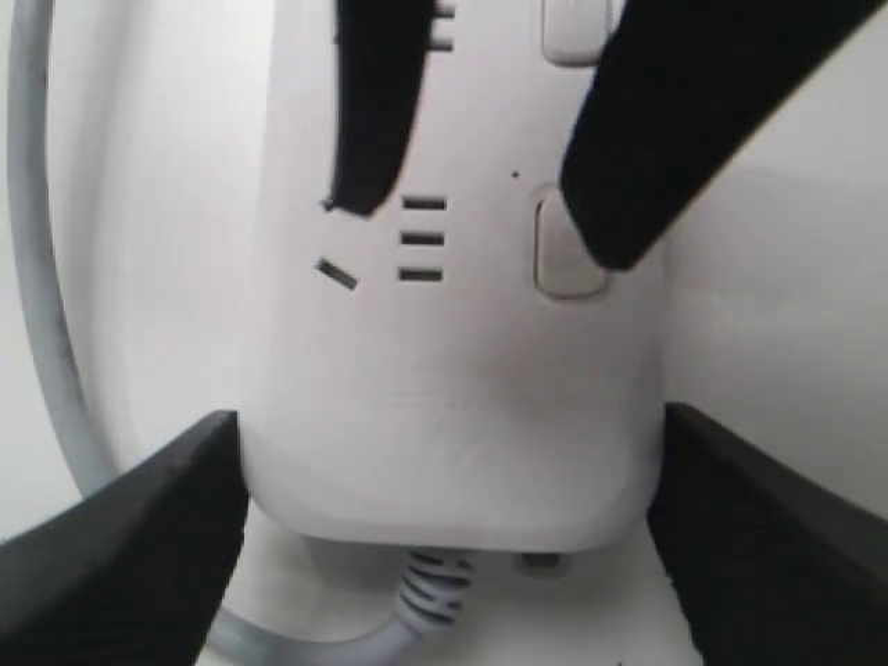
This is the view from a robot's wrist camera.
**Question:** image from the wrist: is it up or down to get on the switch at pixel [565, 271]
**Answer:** up

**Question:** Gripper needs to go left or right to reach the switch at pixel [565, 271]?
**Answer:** right

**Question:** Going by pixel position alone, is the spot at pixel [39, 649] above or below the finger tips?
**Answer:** below

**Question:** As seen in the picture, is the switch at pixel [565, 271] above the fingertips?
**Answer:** yes

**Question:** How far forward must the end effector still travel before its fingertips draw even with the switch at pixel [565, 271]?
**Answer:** 6 millimeters

